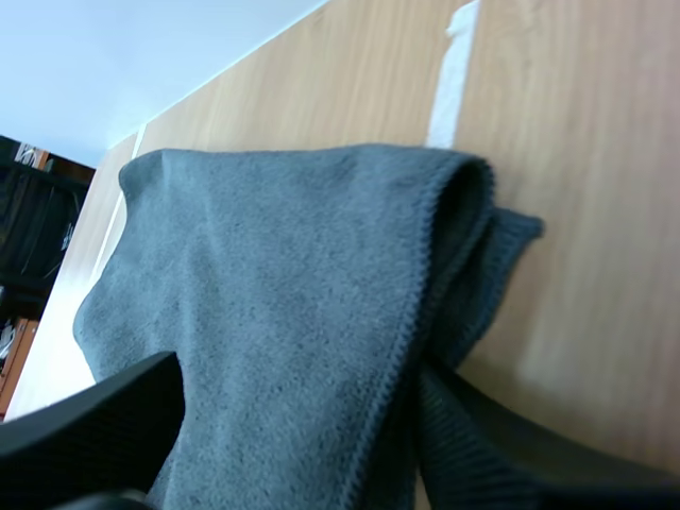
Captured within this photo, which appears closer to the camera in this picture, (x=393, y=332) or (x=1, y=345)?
(x=393, y=332)

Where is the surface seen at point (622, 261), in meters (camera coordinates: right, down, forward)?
(0.065, 0.001, 0.095)

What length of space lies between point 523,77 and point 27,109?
64.1 centimetres

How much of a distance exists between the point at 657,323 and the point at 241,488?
0.413 feet

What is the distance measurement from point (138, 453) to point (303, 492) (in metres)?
0.049

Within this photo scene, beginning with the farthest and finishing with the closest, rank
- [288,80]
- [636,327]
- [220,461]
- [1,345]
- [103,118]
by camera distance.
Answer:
[1,345] → [103,118] → [288,80] → [220,461] → [636,327]

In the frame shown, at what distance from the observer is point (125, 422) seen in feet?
0.288

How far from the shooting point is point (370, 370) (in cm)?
11.8

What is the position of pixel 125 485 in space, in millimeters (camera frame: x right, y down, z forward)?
(-47, 49, 88)

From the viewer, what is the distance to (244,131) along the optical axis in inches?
10.82

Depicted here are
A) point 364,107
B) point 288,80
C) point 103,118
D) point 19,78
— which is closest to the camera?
point 364,107

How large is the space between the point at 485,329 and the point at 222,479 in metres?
0.102

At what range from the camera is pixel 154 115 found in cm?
47.1

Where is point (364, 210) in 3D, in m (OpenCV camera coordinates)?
(0.007, -0.016, 0.136)

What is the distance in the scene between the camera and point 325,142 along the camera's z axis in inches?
7.89

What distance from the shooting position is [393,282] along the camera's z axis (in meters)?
0.121

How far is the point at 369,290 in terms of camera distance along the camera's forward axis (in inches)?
5.02

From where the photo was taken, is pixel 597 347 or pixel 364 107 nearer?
pixel 597 347

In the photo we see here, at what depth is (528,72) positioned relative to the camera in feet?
0.420

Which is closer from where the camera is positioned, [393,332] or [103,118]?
[393,332]

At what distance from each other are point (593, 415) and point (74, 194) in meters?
2.127

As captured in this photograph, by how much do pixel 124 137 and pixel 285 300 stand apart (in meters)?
0.529

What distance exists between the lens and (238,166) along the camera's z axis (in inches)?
8.33
